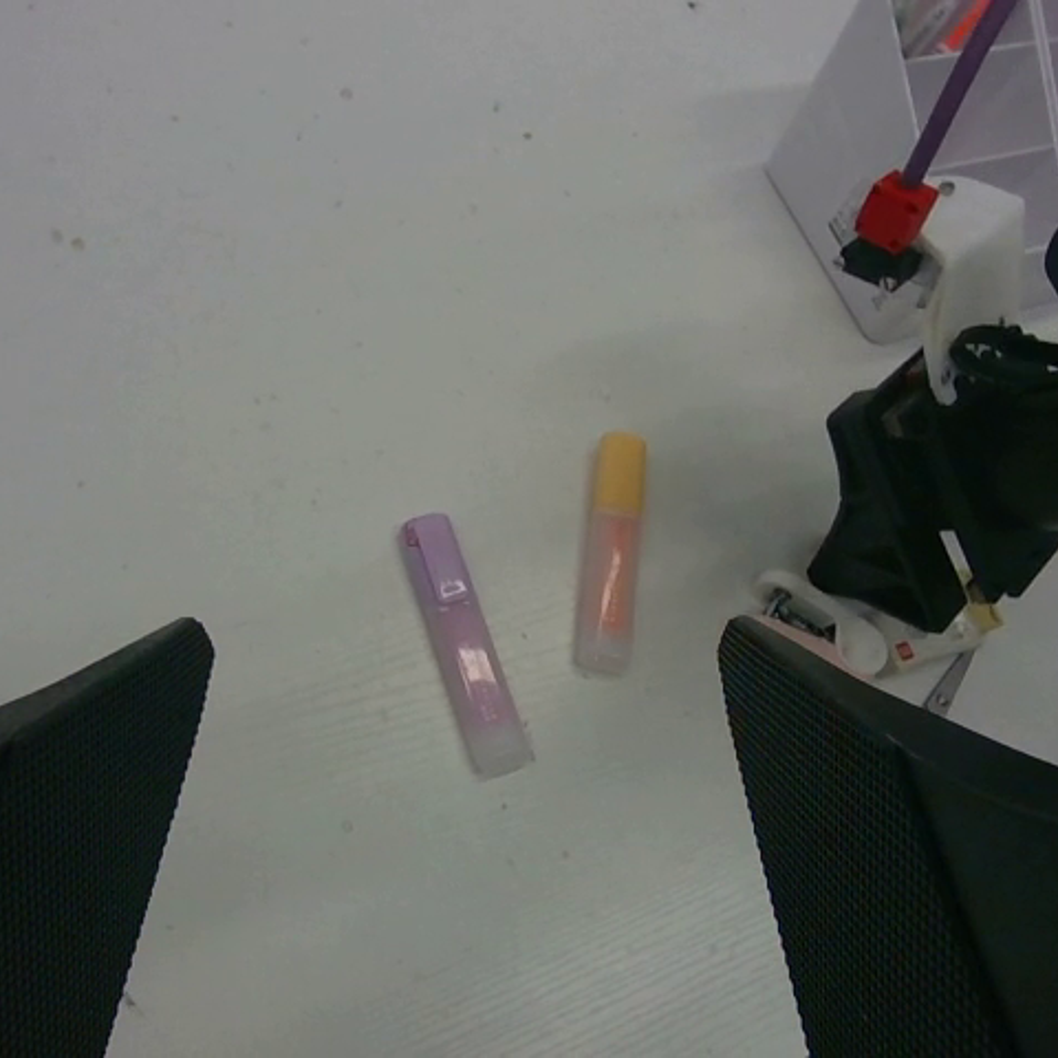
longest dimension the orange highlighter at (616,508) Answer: 11.6 cm
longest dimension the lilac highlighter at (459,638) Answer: 11.7 cm
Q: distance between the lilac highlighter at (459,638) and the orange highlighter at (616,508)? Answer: 9.8 cm
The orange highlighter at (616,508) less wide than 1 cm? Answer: No
